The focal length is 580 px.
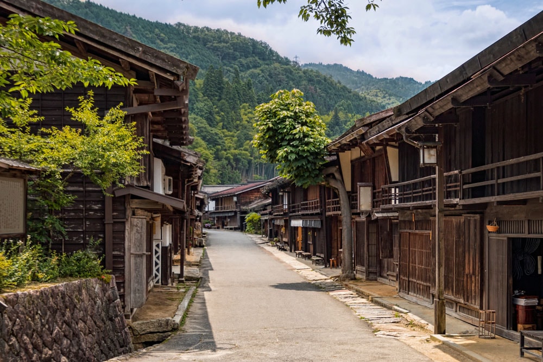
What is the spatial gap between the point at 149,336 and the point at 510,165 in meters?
9.47

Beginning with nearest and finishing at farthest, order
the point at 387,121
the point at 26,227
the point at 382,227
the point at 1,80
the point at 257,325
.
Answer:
the point at 1,80
the point at 26,227
the point at 257,325
the point at 387,121
the point at 382,227

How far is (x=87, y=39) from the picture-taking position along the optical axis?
577 inches

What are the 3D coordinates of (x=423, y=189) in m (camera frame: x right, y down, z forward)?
(4.72, 0.27, 17.92)

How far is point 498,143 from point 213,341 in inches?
322

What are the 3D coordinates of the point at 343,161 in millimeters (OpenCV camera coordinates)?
(3667, -989, 29172)

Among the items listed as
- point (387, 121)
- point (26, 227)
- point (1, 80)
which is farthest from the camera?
point (387, 121)

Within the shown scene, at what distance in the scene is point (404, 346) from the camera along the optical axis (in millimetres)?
12828

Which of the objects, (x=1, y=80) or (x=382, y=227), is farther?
(x=382, y=227)

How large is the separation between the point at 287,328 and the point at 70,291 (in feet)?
21.2

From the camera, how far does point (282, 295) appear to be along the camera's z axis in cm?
2208

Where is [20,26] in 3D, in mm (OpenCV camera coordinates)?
(-3759, -2309, 8633)

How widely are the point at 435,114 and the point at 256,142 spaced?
48.8 feet

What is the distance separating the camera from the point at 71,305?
1031 centimetres

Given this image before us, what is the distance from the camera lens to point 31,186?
13172 millimetres

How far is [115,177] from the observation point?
1391 centimetres

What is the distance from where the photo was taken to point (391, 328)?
50.6 ft

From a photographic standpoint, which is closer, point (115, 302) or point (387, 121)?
point (115, 302)

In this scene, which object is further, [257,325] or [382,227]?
[382,227]

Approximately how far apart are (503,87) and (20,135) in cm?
1068

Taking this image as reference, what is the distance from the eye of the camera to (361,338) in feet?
45.5

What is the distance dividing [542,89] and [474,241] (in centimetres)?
453

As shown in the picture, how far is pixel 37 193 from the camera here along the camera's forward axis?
13.5m
